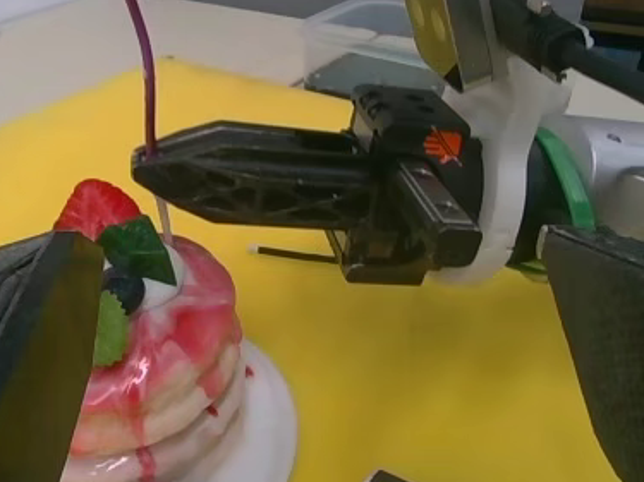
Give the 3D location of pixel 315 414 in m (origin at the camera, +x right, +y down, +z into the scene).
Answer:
(-0.003, 0.066, 0.262)

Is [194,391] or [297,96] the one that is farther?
[297,96]

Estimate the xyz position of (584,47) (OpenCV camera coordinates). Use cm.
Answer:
(6.2, -4.6, 16.1)

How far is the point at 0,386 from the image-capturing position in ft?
0.20

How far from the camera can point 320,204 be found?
0.692 ft

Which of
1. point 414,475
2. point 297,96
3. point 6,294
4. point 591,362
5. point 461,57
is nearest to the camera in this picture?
point 6,294

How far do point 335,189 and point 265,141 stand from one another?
0.03m

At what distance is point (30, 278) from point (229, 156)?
0.13 metres

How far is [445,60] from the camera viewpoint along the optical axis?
7.66 inches

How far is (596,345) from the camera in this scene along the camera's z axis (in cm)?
8.9

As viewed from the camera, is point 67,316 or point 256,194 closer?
point 67,316

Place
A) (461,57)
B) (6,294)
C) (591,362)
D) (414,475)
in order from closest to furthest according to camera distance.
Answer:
(6,294) < (591,362) < (461,57) < (414,475)

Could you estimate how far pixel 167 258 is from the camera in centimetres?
21.9

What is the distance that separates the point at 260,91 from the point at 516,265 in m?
0.36

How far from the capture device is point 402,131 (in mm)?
209

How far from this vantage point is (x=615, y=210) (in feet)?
0.79

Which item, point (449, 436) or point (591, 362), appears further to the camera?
point (449, 436)

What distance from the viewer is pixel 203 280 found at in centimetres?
22.8

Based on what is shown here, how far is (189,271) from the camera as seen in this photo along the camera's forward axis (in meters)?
0.23

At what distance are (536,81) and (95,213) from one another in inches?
5.61

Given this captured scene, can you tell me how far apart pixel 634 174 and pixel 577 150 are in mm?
19

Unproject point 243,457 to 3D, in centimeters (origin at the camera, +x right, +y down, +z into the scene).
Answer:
(-2.8, 7.5, 23.7)

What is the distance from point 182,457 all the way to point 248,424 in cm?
3.3
